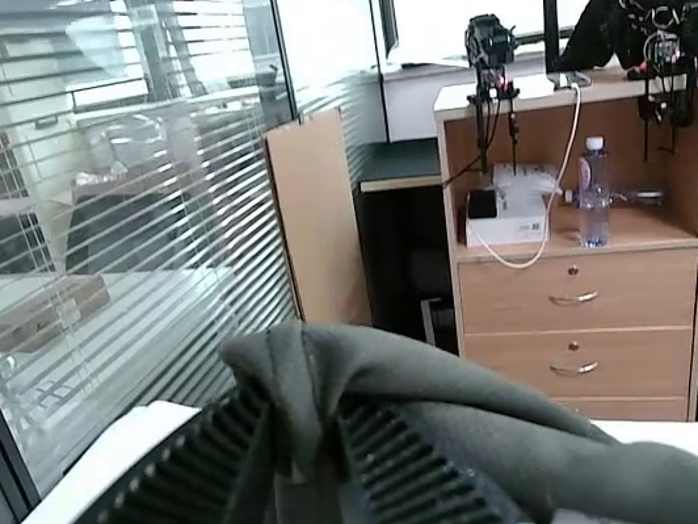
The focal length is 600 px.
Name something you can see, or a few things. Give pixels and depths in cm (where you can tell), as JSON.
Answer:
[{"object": "flat wooden board", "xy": [319, 225]}, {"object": "cabled white box", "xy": [505, 229], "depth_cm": 143.9}, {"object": "wooden drawer cabinet", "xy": [575, 318], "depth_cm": 139.0}, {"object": "glass partition", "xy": [314, 41]}, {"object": "water bottle", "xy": [595, 210]}]

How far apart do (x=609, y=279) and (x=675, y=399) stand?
0.345m

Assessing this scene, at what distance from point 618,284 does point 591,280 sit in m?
0.057

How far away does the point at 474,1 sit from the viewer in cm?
223.4

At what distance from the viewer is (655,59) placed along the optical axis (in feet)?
4.110

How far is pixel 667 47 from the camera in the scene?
124.0 centimetres

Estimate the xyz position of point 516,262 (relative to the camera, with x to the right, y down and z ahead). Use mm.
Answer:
(379, 0, 1373)

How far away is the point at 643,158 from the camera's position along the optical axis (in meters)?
1.532

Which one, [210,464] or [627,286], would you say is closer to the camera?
[210,464]

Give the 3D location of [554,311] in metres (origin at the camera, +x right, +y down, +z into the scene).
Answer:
(0.471, 0.115, 1.394)

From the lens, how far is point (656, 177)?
5.051ft

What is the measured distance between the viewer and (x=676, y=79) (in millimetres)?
1250

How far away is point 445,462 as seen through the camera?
0.094 meters

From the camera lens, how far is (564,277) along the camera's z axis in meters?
1.359

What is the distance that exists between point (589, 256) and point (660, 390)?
0.374 metres

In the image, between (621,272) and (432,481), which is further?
(621,272)

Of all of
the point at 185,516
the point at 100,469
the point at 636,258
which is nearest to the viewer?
the point at 185,516

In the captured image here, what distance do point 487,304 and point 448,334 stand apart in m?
0.366
